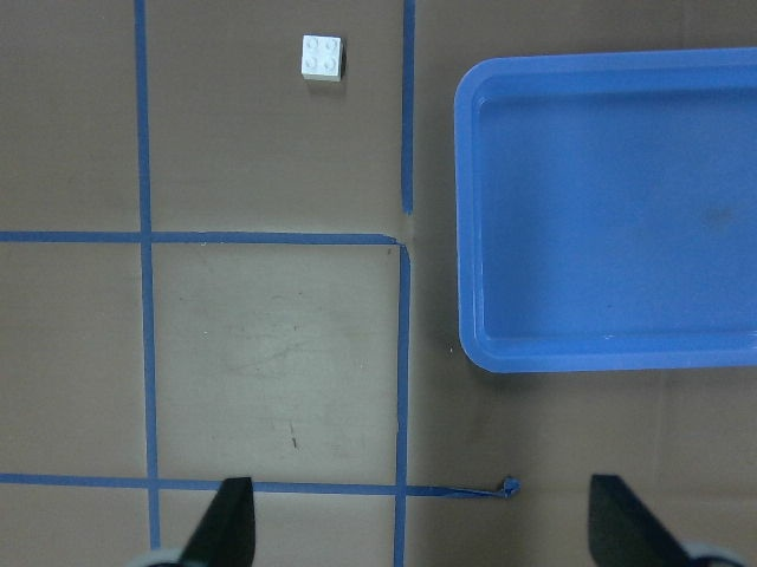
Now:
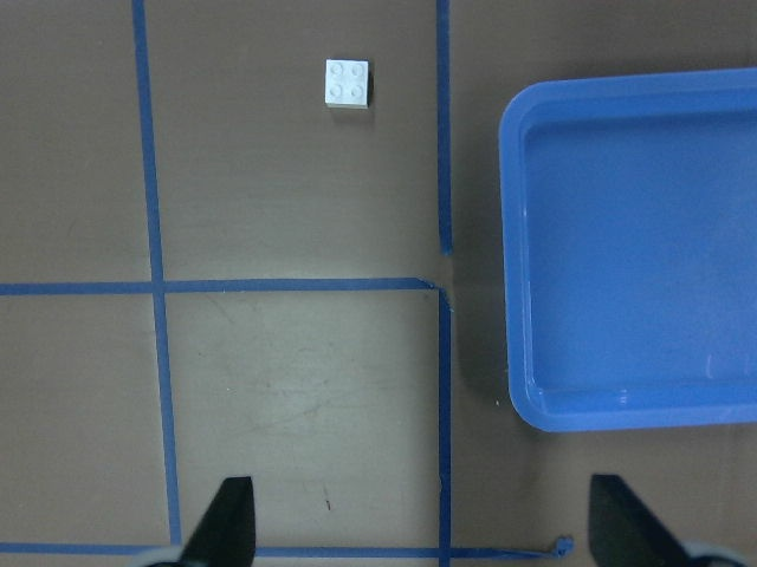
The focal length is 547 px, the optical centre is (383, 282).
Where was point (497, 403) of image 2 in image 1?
[450, 349]
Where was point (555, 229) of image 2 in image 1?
[504, 192]
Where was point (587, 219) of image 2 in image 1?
[533, 183]
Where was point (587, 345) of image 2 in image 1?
[532, 298]
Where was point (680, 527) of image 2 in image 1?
[618, 471]
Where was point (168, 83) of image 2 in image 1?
[163, 53]
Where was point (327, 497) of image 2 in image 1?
[293, 436]
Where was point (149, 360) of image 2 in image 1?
[135, 304]
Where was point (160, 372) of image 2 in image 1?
[145, 315]
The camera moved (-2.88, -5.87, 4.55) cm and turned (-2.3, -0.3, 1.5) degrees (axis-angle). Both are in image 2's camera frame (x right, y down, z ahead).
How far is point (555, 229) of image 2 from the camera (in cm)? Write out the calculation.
Match in image 1: (504, 192)
Lens distortion: small
Without the rotation = (504, 192) rotated by (2.3, 0.3, -1.5) degrees = (505, 166)
Shift in y = 166 - 229 = -63 px
Pixels from centre = 166 - 282 = -116 px
Depth = (focal length * move down - pixels from centre * move ahead) / shift = (547 * (-5.87) - (-116) * 4.55) / (-63) = (-3210.89 - (-527.8)) / (-63) = -2683.09 / (-63) = 42.6 cm
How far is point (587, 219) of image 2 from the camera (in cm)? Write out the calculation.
Match in image 1: (533, 183)
Lens distortion: small
Without the rotation = (533, 183) rotated by (2.3, 0.3, -1.5) degrees = (534, 156)
Shift in y = 156 - 219 = -63 px
Pixels from centre = 156 - 282 = -126 px
Depth = (focal length * move down - pixels from centre * move ahead) / shift = (547 * (-5.87) - (-126) * 4.55) / (-63) = (-3210.89 - (-573.3)) / (-63) = -2637.59 / (-63) = 41.9 cm
